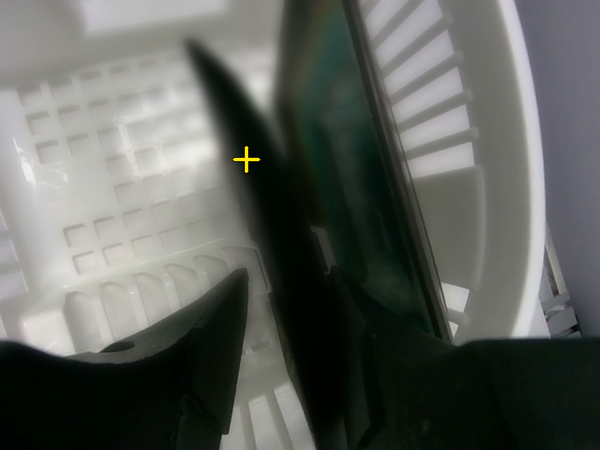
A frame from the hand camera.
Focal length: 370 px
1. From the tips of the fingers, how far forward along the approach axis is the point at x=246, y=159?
8 mm.
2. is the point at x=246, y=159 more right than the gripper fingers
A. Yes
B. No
B
